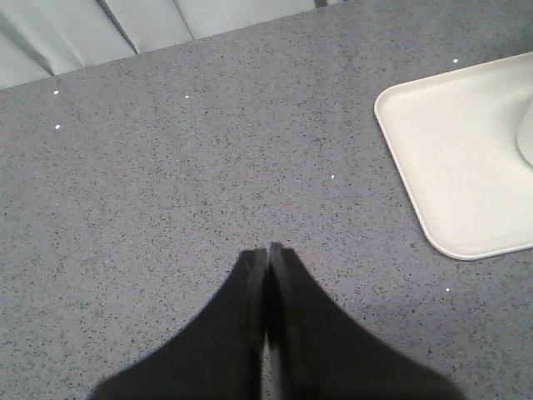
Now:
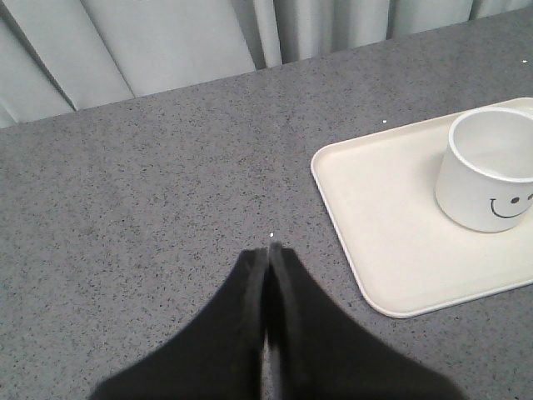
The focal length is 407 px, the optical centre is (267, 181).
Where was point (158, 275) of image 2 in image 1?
[223, 212]
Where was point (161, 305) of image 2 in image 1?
[227, 239]
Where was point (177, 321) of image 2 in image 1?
hidden
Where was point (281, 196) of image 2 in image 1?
[342, 139]
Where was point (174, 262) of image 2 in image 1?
[238, 201]
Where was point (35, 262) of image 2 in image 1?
[110, 196]
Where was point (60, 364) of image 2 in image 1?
[138, 287]
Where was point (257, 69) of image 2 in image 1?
[318, 7]
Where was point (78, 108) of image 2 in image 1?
[140, 51]
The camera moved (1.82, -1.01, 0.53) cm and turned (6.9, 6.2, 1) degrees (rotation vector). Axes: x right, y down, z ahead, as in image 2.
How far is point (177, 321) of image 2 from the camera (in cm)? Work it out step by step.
Match in image 1: hidden, so can't triangulate
Estimated depth ≈ 38.9 cm
